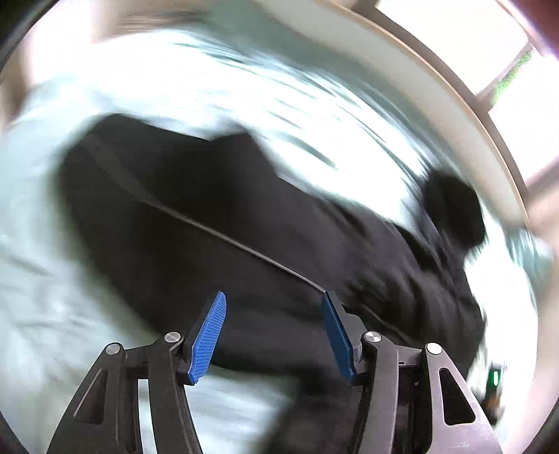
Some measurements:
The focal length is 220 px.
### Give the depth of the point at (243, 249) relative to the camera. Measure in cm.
approximately 18.1 centimeters

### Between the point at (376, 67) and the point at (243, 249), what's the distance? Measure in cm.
approximately 69.5 centimeters

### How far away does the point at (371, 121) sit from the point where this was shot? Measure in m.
approximately 0.413 meters

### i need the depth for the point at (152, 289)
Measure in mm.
approximately 155 millimeters

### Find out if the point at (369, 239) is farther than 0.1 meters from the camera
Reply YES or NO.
YES

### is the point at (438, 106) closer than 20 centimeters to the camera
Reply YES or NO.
NO

